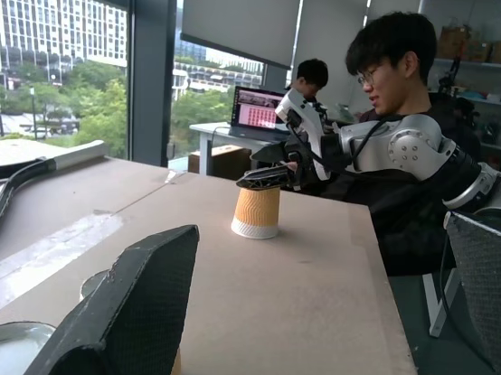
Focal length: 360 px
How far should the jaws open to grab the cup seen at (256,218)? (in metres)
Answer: Somewhere near 0.057 m.
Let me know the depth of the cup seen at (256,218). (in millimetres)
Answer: 474 mm.
